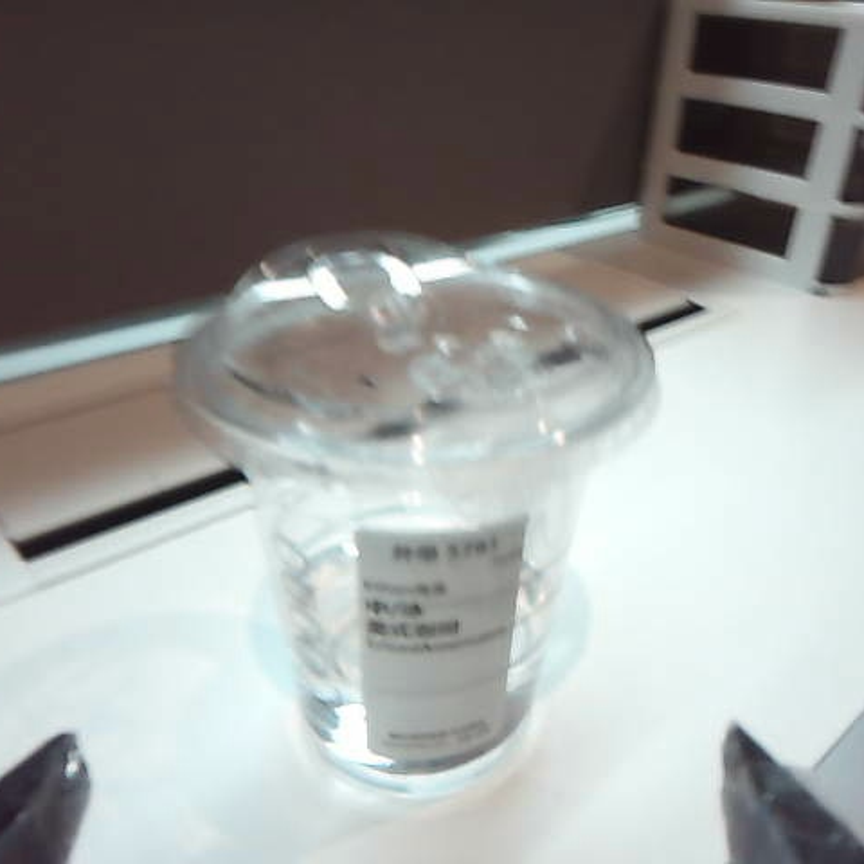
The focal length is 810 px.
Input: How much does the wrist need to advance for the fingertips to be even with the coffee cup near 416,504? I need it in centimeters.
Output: ~5.1 centimeters
